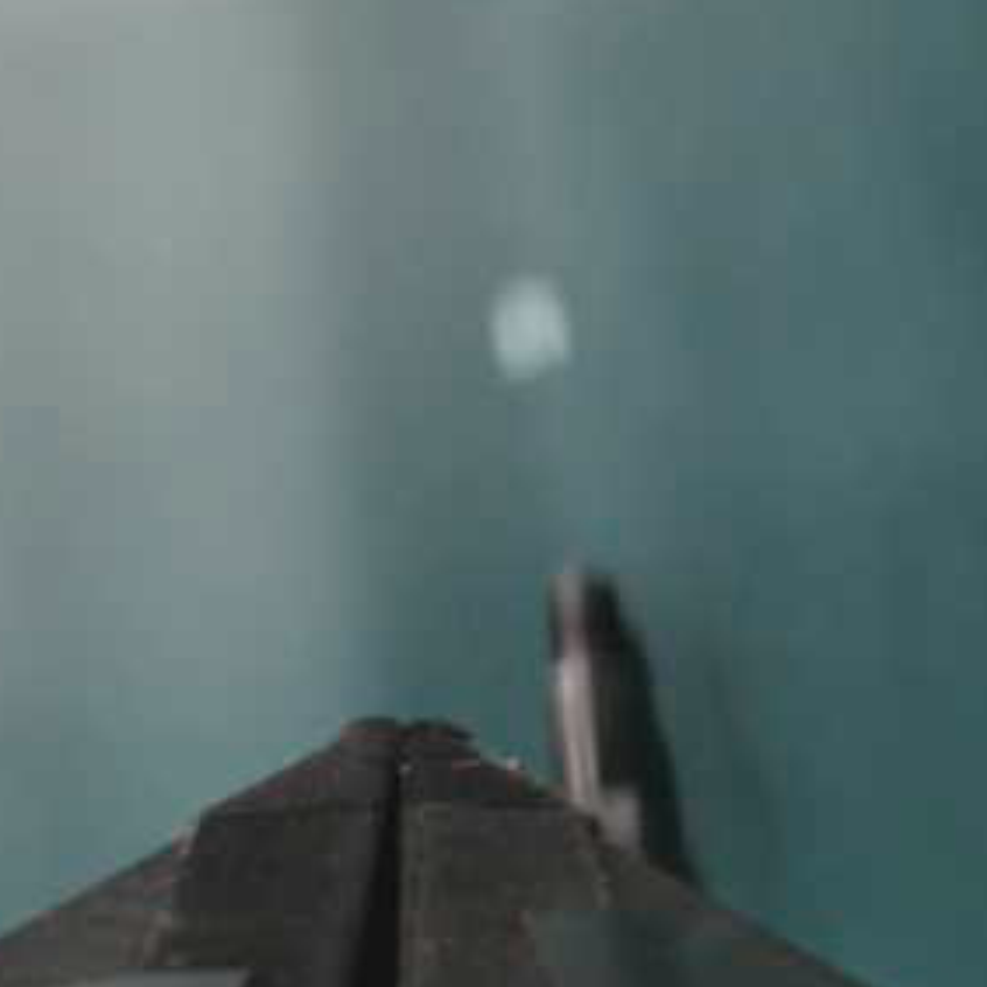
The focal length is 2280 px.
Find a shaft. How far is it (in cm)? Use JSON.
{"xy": [589, 698], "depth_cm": 34.3}
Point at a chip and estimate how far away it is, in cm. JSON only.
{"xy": [530, 323], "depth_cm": 36.8}
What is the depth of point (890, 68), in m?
0.372
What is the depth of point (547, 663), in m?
0.347
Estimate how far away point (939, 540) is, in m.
0.345
